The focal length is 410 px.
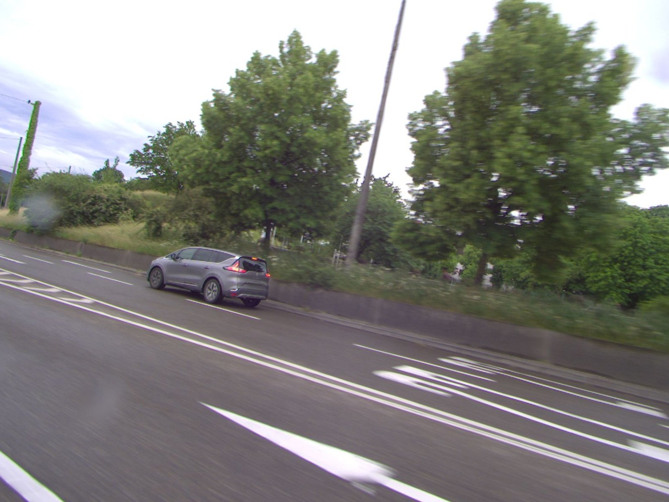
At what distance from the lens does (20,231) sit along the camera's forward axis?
2991 centimetres

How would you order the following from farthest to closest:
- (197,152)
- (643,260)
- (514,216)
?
(643,260)
(197,152)
(514,216)

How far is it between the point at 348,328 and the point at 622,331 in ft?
23.5

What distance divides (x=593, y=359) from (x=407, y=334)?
15.5ft

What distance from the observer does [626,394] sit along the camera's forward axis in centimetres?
878

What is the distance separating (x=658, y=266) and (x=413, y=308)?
59.1 m

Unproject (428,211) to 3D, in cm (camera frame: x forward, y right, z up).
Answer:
(1220, 278, 112)

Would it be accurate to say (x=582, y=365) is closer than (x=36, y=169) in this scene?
Yes

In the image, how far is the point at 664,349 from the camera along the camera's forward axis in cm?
949

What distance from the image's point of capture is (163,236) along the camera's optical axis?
23738 mm

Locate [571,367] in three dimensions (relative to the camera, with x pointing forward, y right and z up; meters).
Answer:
(10.10, 5.89, -2.80)

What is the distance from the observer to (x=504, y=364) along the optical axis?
10078mm

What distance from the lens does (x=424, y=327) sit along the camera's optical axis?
12359 millimetres

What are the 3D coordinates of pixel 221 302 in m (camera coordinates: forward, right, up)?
(12.28, -3.35, -1.47)

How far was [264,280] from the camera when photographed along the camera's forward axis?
12.4m

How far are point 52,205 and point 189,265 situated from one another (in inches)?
756

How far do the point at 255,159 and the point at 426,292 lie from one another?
330 inches

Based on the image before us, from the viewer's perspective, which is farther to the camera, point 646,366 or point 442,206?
point 442,206

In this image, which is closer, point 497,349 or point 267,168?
point 497,349

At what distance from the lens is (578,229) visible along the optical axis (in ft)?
36.4

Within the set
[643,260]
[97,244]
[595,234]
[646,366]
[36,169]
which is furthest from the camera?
[643,260]

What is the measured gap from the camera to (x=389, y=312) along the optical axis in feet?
42.9

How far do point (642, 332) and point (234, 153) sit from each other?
578 inches
